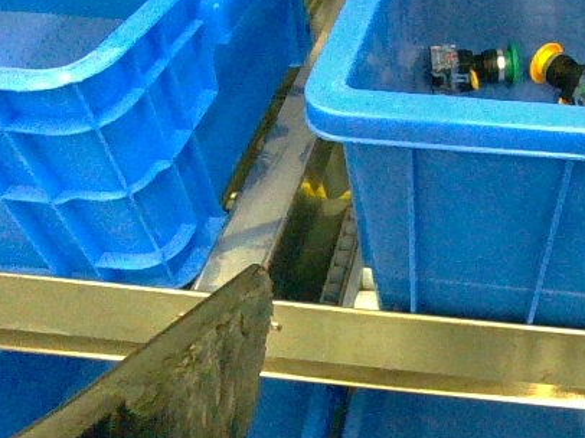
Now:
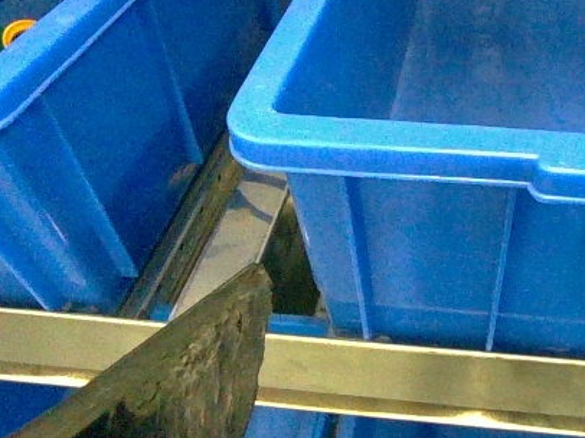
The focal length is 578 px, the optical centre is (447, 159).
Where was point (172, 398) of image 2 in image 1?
on the gripper
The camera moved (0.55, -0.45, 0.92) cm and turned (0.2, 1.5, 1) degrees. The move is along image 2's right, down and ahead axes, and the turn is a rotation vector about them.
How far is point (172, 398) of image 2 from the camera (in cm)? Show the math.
Match in image 1: it moves with the camera, so can't triangulate
Depth by eye: about 7.1 cm
